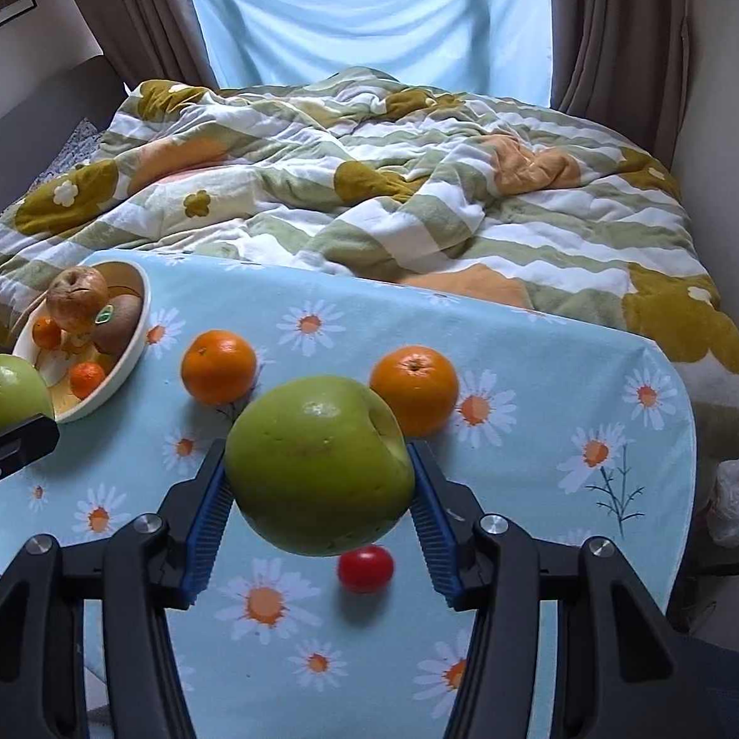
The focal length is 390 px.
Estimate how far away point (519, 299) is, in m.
0.456
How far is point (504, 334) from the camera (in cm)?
27.6
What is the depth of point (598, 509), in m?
0.190
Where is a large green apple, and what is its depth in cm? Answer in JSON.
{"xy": [317, 461], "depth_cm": 8.6}
